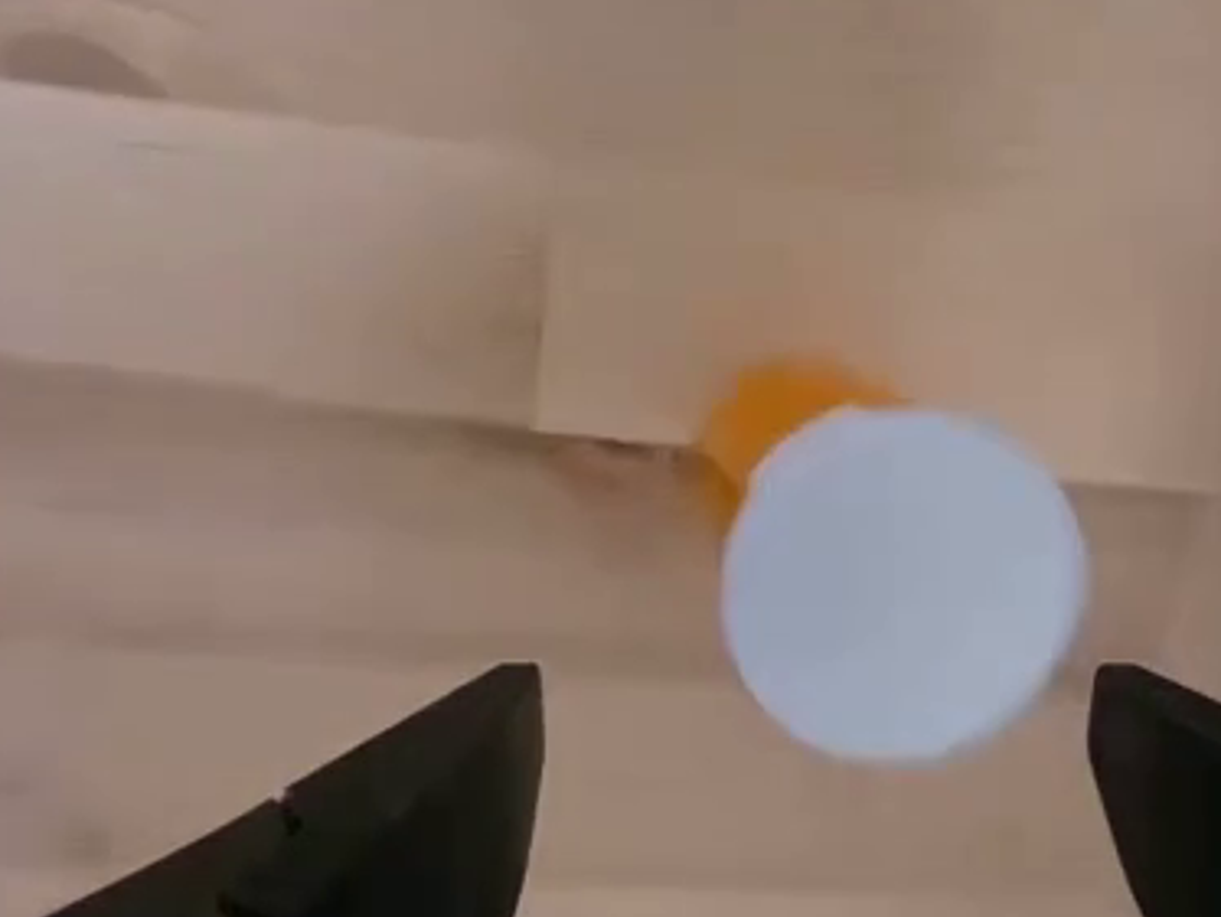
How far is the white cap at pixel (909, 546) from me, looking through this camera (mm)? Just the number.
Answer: 126
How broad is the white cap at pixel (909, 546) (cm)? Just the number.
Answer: 4.4
